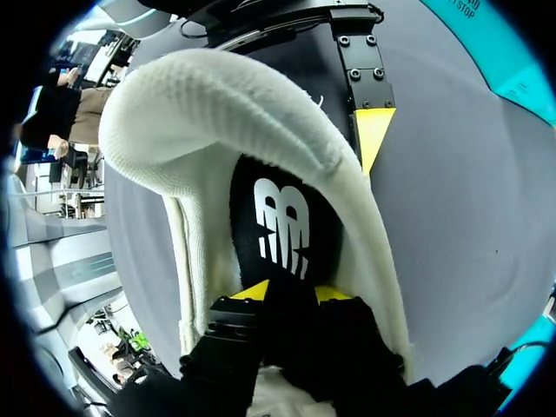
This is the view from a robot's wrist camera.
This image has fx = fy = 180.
| more distant of pixel 390,236 / pixel 327,180 | pixel 390,236 |
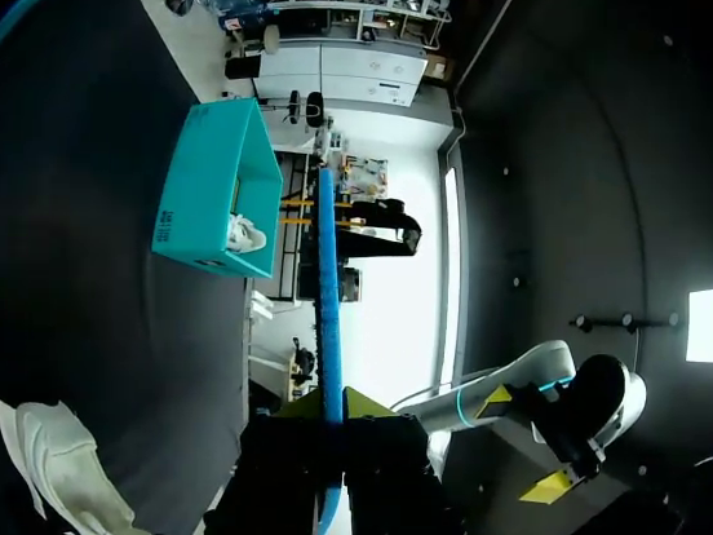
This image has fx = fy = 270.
| more distant of the insole located at 328,265 / pixel 468,142 | pixel 468,142 |
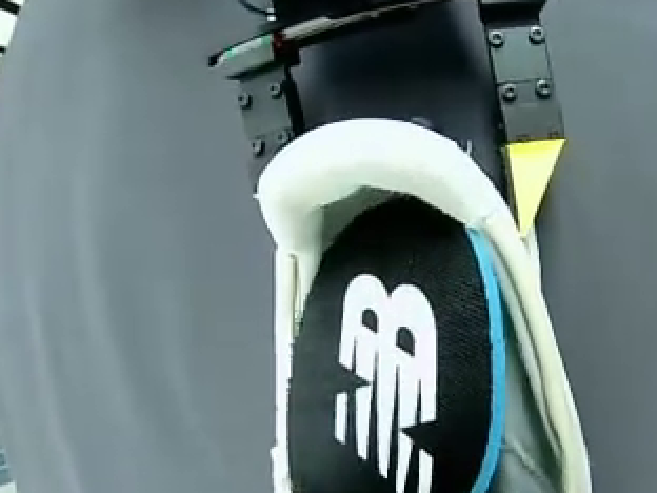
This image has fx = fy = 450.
| more distant of pixel 53,346 / the insole located at 392,384 | pixel 53,346 |
